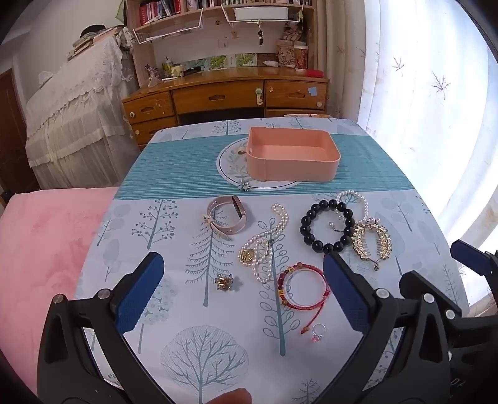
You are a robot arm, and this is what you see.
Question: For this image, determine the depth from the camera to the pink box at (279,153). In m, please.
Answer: 0.411 m.

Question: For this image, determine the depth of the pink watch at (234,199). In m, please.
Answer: 0.295 m.

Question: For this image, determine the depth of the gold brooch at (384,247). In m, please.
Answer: 0.222 m.

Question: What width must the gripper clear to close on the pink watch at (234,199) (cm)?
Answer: 5.6 cm.

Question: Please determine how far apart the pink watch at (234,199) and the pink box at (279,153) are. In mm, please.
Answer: 179 mm.

